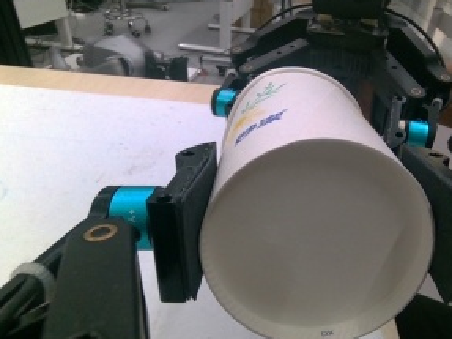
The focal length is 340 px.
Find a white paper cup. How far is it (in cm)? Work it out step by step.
Position in the image: (317, 230)
Opposite edges: (215, 186), (433, 239)
Size in the image = √((433 − 215)² + (239 − 186)²) = 224 px
Real size ≈ 5.0 cm
Depth = focal length × real size / size in the image = 340 × 5.0 / 224 = 7.6 cm
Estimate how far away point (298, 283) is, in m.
0.077
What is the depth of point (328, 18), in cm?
21.0
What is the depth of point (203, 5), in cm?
407.5
